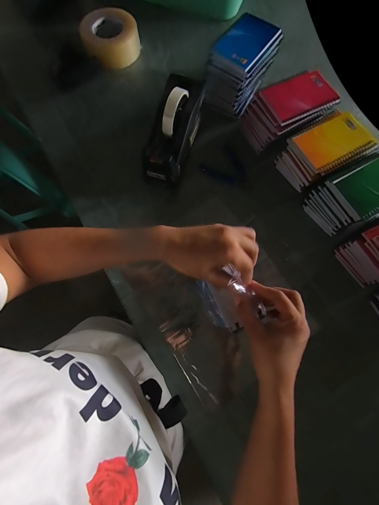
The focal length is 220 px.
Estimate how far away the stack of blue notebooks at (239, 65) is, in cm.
47.4
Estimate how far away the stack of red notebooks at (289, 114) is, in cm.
45.9
